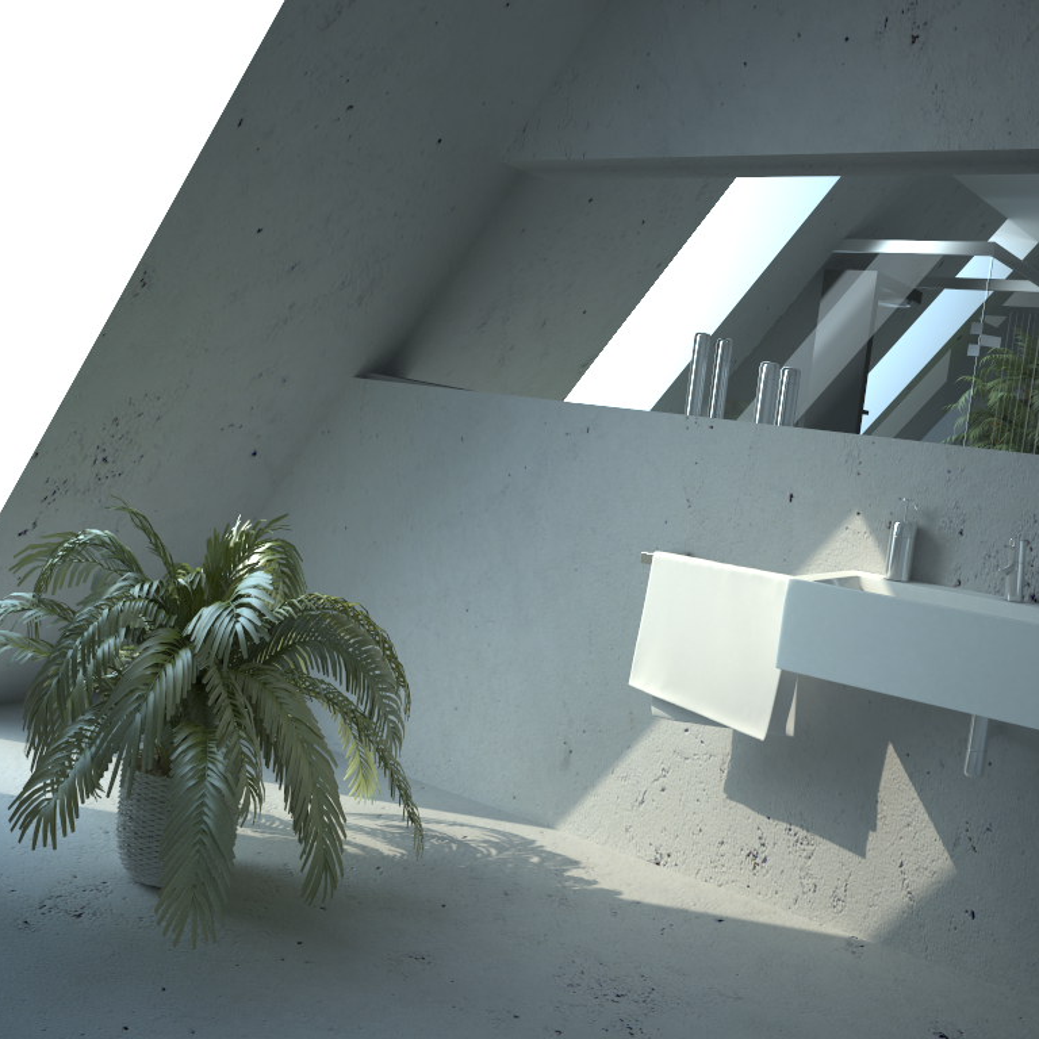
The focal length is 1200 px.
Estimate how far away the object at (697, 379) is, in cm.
326.4
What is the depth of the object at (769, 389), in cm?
315.2
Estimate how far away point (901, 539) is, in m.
2.821
